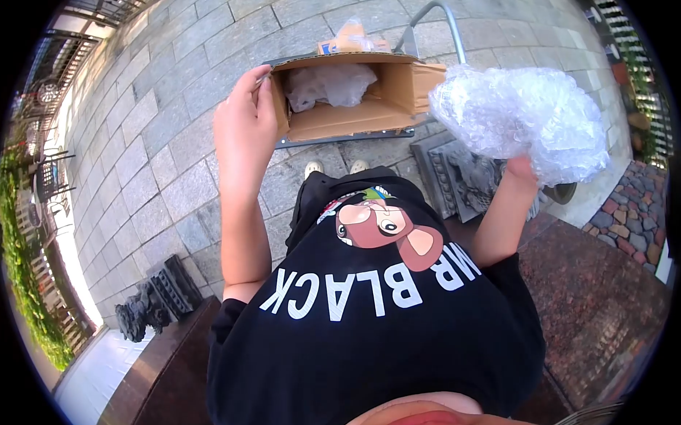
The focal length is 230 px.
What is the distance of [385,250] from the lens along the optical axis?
26.8cm

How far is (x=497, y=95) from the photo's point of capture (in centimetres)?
13.3

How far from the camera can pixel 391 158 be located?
1.431 m

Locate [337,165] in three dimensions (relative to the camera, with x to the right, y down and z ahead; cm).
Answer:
(-2.2, -30.8, 144.0)

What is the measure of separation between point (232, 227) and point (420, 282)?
23.2 centimetres

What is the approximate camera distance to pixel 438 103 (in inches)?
7.20

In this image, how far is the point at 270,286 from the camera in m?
0.249

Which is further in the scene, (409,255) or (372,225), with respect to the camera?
(372,225)

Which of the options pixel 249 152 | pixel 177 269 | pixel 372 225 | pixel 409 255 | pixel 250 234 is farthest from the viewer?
pixel 177 269

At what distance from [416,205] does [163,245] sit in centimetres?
220.8

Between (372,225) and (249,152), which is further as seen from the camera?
(372,225)

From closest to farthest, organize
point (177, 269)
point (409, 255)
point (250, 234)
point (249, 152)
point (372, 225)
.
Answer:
point (249, 152) < point (409, 255) < point (250, 234) < point (372, 225) < point (177, 269)

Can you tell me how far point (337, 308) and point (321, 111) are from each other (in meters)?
0.322

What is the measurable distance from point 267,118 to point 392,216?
221mm

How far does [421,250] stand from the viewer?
250 mm

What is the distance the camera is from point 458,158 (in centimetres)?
96.0

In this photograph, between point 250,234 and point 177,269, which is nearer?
point 250,234

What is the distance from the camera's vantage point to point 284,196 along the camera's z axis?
1522 mm

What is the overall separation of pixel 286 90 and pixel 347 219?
0.260m

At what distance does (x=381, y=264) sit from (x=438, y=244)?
0.249 feet

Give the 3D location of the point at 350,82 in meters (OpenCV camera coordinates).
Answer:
(0.019, -0.238, 0.363)

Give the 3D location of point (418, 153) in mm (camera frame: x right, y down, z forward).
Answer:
(501, -375, 1351)

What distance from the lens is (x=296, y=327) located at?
0.201m
